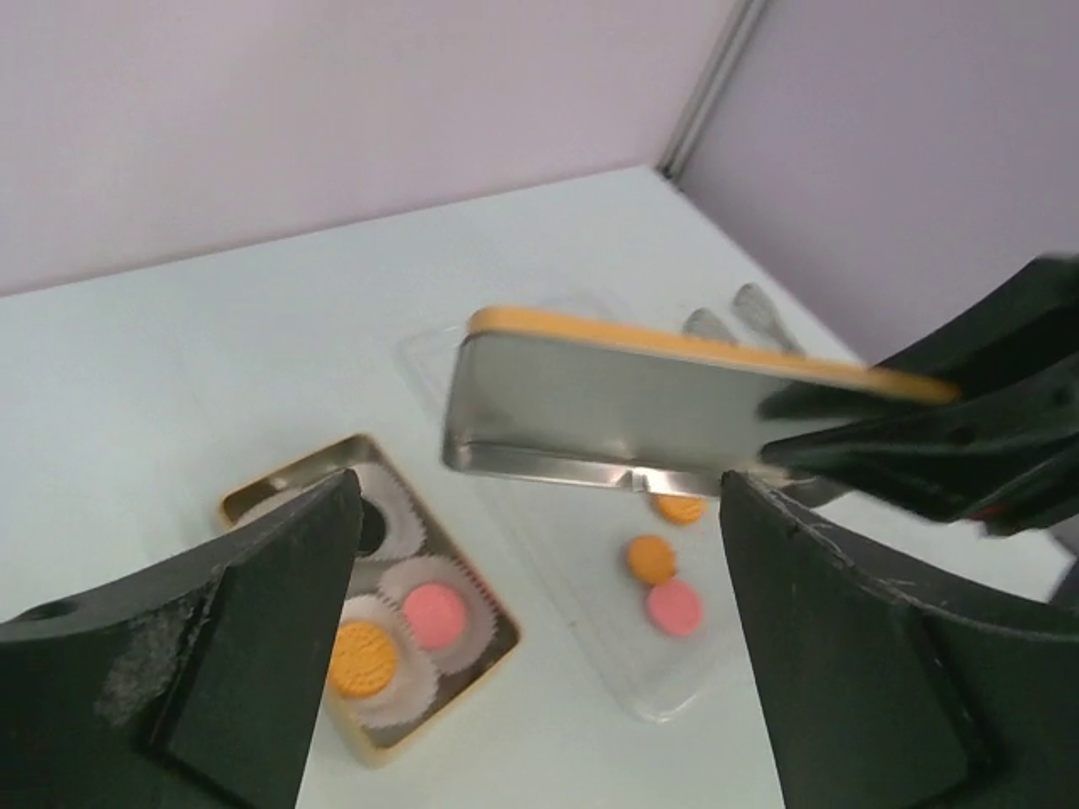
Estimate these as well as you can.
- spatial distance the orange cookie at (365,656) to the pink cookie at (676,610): 9.4 inches.
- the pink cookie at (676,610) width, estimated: 1.7 inches.
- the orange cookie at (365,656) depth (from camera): 16.4 inches.
